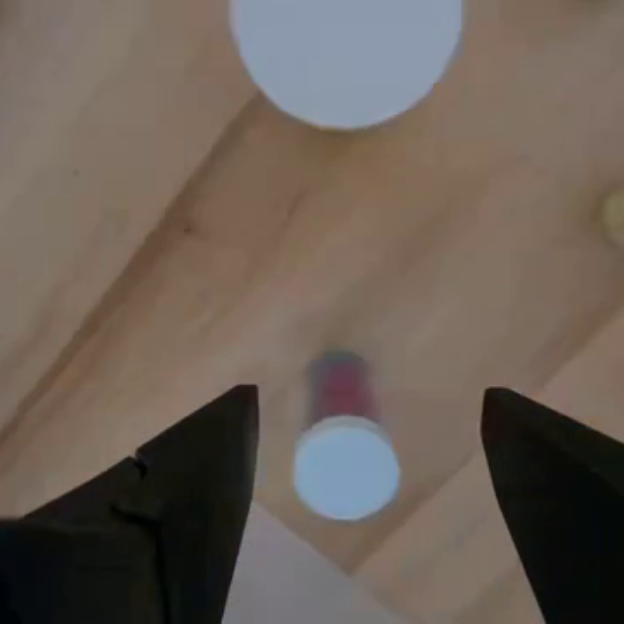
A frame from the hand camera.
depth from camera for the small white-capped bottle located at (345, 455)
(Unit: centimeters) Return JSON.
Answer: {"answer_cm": 13.6}
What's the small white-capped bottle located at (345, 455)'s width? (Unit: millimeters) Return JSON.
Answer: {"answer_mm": 22}
